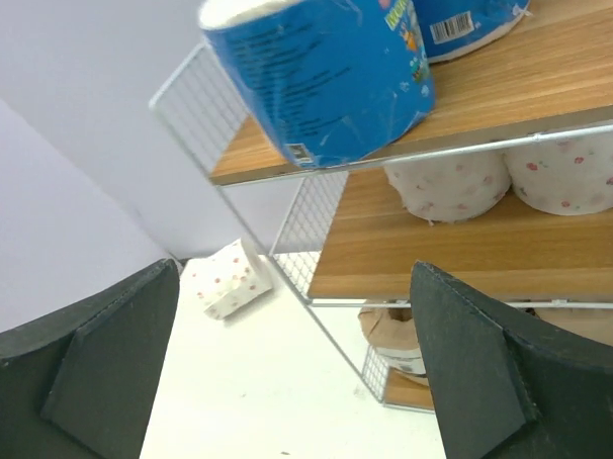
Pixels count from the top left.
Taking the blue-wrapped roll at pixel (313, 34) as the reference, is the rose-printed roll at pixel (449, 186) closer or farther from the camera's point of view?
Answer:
farther
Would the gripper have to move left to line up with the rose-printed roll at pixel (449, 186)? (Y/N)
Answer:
N
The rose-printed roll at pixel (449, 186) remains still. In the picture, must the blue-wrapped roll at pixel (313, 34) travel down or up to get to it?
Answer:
down
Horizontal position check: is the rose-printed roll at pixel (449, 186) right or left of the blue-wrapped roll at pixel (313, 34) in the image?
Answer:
right
